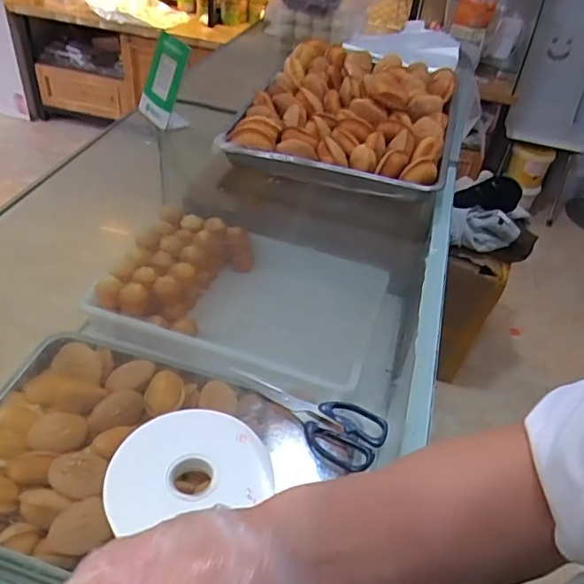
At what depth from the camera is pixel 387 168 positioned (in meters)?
0.89

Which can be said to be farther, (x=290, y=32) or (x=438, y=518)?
(x=290, y=32)

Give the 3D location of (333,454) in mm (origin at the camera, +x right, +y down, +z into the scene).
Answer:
(41, 163, 546)

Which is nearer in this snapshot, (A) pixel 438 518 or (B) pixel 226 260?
(A) pixel 438 518

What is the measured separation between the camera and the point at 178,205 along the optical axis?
128.2 cm

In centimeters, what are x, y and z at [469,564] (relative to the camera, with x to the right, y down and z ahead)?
(10.4, 16.0, 31.9)

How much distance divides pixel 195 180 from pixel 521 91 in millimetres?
1944

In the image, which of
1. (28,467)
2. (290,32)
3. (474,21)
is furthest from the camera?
(474,21)

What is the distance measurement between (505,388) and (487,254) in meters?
0.70

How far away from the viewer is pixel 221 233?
3.966 ft

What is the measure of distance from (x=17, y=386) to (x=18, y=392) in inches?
0.74

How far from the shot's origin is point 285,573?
0.23 m

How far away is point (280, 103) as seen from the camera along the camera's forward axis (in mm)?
1039

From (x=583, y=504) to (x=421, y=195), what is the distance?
0.65 m

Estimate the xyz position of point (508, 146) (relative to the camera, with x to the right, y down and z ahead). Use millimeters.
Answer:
(1037, -698, 2612)

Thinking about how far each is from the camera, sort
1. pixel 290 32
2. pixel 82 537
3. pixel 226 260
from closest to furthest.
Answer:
1. pixel 82 537
2. pixel 226 260
3. pixel 290 32

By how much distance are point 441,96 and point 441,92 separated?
0.049 ft

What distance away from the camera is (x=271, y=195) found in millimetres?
962

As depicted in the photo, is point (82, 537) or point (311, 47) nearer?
point (82, 537)

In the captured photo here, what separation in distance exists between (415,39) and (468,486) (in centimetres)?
144.6

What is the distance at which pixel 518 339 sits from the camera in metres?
2.26

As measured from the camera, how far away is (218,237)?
1202 millimetres

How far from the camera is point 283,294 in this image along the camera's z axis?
49.98 inches
